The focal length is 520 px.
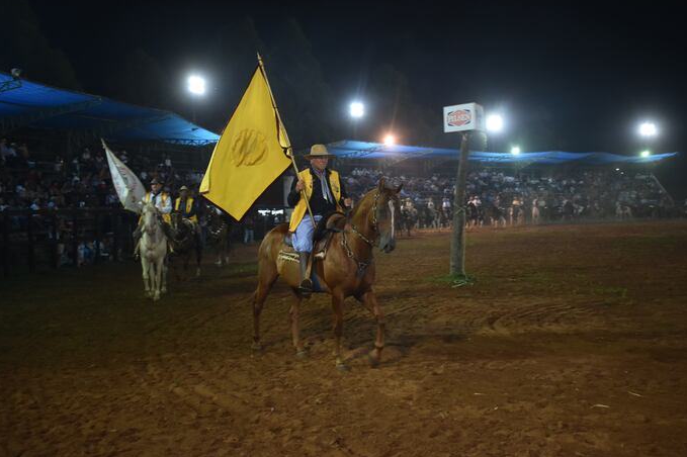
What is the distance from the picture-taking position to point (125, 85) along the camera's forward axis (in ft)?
119

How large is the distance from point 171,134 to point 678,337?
25550mm

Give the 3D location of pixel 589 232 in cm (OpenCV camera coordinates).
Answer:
(1304, 18, 2735)

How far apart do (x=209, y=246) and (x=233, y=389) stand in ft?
65.4

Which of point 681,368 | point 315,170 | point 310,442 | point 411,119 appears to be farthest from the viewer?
point 411,119

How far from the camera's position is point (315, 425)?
4.60 meters

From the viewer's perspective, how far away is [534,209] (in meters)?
38.4

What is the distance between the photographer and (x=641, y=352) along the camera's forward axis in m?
6.22

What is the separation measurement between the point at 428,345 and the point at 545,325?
80.9 inches

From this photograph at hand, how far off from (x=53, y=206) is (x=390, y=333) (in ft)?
51.3

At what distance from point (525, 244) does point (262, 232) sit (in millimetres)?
13772

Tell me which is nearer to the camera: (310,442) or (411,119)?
(310,442)

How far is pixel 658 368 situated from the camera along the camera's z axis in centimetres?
561

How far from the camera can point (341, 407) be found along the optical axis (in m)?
4.97

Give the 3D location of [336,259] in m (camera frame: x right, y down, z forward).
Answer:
(-0.08, 0.37, 6.24)

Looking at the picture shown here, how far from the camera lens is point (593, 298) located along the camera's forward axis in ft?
31.3

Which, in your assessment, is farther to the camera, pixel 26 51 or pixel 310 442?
pixel 26 51

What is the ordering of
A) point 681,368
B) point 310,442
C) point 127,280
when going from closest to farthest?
point 310,442
point 681,368
point 127,280

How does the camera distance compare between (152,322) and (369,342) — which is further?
(152,322)

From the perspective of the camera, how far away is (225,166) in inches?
278

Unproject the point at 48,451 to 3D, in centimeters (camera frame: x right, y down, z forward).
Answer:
(-239, 181, 431)

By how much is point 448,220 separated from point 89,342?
1219 inches

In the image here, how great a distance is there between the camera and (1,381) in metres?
6.10
